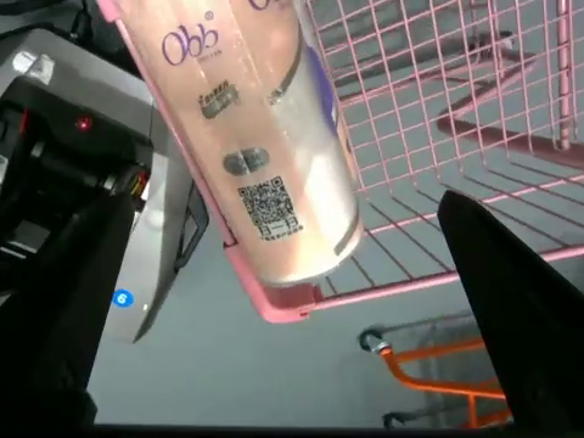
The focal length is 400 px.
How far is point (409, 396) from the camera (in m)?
1.297
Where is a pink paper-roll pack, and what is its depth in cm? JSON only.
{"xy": [228, 62], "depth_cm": 19.2}
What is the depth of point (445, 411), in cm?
135.0
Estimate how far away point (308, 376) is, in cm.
120.7
